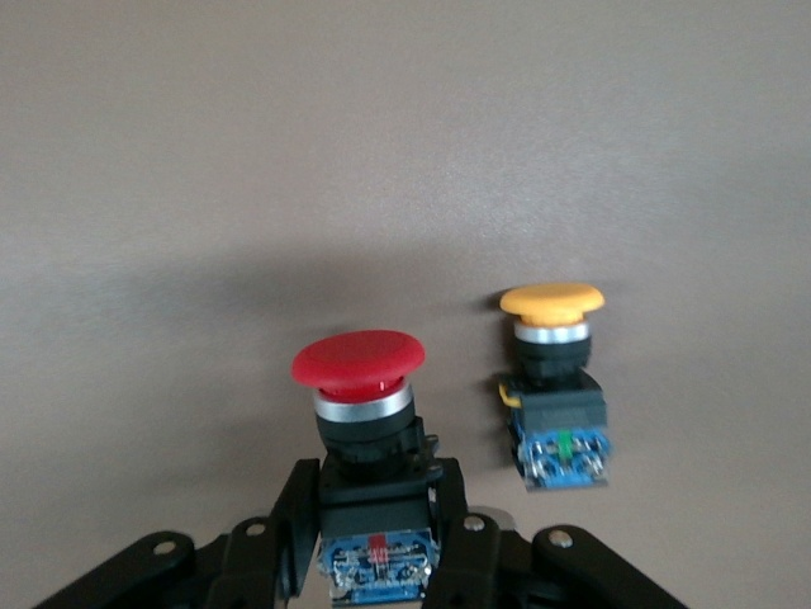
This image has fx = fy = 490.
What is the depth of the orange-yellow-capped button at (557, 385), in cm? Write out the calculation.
Actual size ≈ 3.7 cm
Edges: (499, 388), (598, 384)
Apparent size = sqrt((598 - 499)^2 + (388 - 384)^2) = 99 px
Depth = focal length * actual size / apparent size = 490 * 3.7 / 99 = 18.3 cm
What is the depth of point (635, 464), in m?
0.21
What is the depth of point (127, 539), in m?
0.23
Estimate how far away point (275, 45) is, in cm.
19.6
